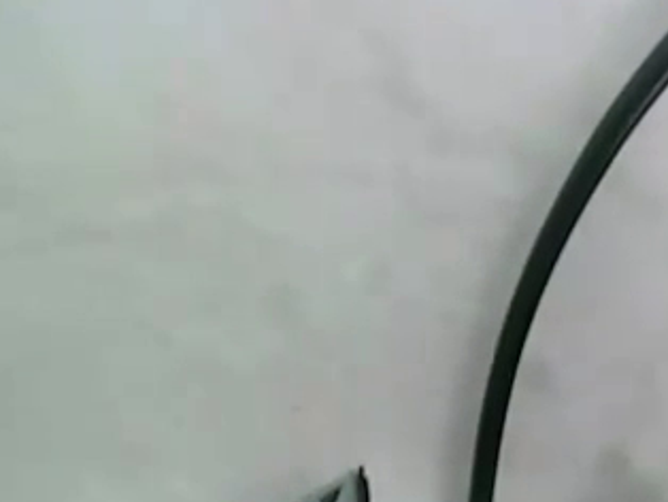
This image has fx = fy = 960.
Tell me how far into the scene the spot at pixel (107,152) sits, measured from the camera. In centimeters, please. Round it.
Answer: Approx. 13 centimeters.
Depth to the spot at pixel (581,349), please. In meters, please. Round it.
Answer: Approx. 0.12 meters.
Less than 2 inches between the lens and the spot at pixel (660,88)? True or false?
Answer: False.
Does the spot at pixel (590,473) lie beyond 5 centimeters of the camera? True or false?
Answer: True.
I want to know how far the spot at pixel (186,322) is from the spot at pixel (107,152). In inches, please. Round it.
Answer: Approx. 1 inch.
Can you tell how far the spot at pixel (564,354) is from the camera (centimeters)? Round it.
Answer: Approx. 12 centimeters.
